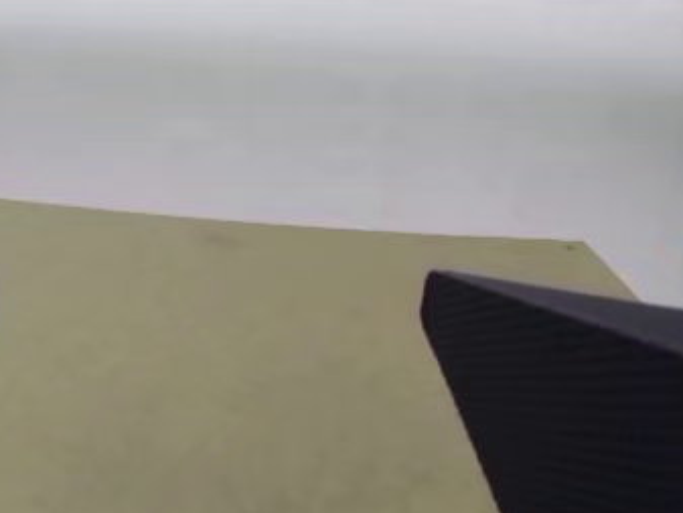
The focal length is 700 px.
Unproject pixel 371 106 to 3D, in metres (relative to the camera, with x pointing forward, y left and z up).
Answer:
(0.633, -0.029, 0.137)

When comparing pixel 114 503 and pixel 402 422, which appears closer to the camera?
pixel 114 503

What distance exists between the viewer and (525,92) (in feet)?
2.11

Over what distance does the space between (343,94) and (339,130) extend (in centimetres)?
3.5

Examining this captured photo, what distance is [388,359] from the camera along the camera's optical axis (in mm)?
395

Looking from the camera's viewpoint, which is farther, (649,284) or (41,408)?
(649,284)

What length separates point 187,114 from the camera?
619 mm

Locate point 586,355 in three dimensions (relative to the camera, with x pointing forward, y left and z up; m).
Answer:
(0.074, -0.027, -0.012)

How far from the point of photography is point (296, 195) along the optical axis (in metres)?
0.66

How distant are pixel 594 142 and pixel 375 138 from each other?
0.23m

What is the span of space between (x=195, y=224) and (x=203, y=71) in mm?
149

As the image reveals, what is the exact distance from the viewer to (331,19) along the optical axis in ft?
1.96

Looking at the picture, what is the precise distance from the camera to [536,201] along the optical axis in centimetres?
69.0

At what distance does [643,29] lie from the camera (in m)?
0.63

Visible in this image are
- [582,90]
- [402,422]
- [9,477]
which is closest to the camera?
[9,477]

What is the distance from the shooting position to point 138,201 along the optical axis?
0.65 m

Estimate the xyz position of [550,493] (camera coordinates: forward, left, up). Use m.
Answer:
(0.081, -0.026, -0.030)

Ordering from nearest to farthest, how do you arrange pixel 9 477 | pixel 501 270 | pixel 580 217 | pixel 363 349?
pixel 9 477
pixel 363 349
pixel 501 270
pixel 580 217

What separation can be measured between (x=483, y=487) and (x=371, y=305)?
0.18 m

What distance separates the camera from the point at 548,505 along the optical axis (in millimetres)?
81

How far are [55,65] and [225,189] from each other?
20.0cm

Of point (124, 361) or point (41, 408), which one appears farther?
point (124, 361)

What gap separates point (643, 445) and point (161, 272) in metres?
0.43
